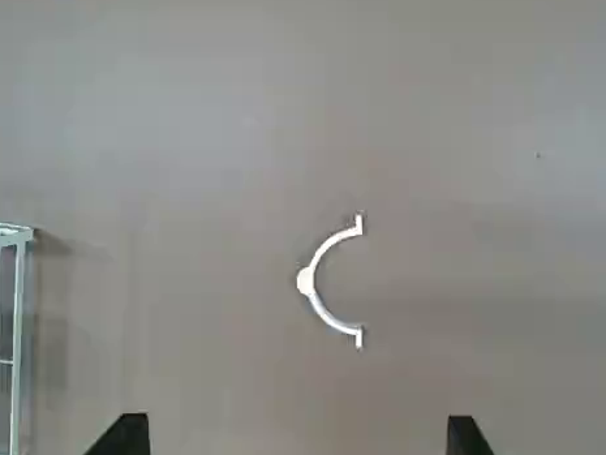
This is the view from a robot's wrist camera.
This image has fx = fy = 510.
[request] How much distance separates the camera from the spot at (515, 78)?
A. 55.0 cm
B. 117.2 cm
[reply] A
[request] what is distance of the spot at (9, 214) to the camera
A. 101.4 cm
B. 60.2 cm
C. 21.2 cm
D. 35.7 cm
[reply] B
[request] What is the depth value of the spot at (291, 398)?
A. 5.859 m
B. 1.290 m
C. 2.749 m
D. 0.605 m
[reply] D
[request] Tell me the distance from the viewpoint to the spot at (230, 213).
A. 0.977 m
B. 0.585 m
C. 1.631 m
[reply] B
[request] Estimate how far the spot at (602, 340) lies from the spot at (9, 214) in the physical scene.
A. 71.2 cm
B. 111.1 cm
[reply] A
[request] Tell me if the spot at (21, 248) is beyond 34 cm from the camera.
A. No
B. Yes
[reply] B
